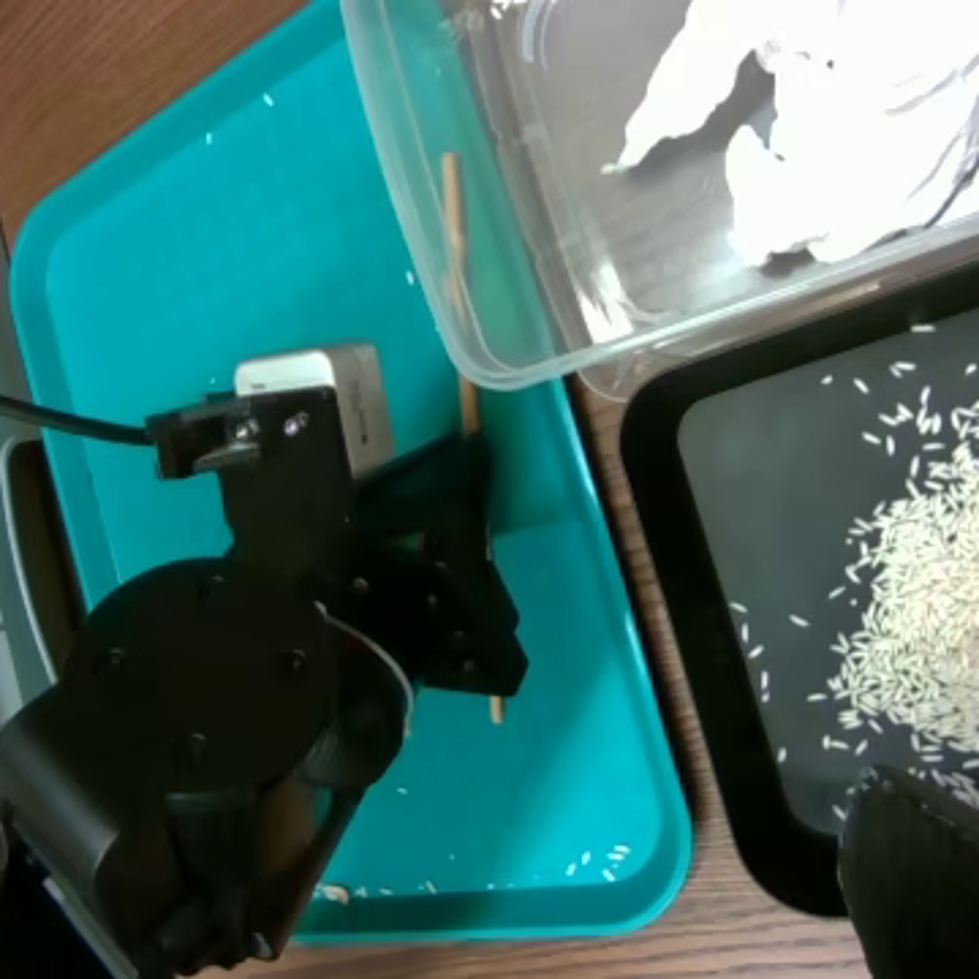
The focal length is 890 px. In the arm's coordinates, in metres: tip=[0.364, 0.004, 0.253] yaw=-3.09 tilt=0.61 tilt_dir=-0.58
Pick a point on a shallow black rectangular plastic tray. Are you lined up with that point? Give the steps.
Shallow black rectangular plastic tray: at (754, 466)
Spot straight below the gripper: (769, 530)
Offset right in the picture ≈ -0.006 m
Offset up in the picture ≈ 0.023 m
Picture right, in the arm's axes = (cos(yaw), sin(yaw)) = (cos(-3.09), sin(-3.09)) = (-0.999, -0.052)
Picture up, in the arm's axes = (-sin(yaw), cos(yaw)) = (0.052, -0.999)
Move = offset right × picture right + offset up × picture up = -0.006 × (-0.999, -0.052) + 0.023 × (0.052, -0.999) = (0.007, -0.023) m
New position = tip + move = (0.364, 0.004) + (0.007, -0.023) = (0.371, -0.019) m
Distance to move = √(0.007² + (-0.023)²) = 0.024 m
Lined up (within 0.02 m)? 0.024 ≥ 0.02, so no
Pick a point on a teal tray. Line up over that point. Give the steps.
Teal tray: at (210, 256)
Spot straight below the gripper: (769, 530)
Offset right in the picture ≈ -0.268 m
Offset up in the picture ≈ 0.120 m
Picture right, in the arm's axes = (cos(yaw), sin(yaw)) = (cos(-3.09), sin(-3.09)) = (-0.999, -0.052)
Picture up, in the arm's axes = (-sin(yaw), cos(yaw)) = (0.052, -0.999)
Move = offset right × picture right + offset up × picture up = -0.268 × (-0.999, -0.052) + 0.120 × (0.052, -0.999) = (0.274, -0.106) m
New position = tip + move = (0.364, 0.004) + (0.274, -0.106) = (0.638, -0.102) m
Distance to move = √(0.274² + (-0.106)²) = 0.294 m
Lined up before the move (within 0.02 m)? 0.294 ≥ 0.02, so no
